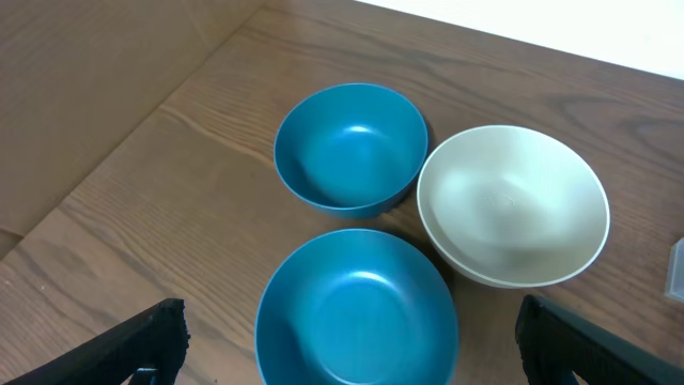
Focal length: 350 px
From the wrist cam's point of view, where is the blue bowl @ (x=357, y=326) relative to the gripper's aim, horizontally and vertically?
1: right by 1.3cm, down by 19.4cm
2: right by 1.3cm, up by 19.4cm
1
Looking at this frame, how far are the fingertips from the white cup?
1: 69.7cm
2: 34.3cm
2
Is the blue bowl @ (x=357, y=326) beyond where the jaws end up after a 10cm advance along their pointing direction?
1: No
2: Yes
2
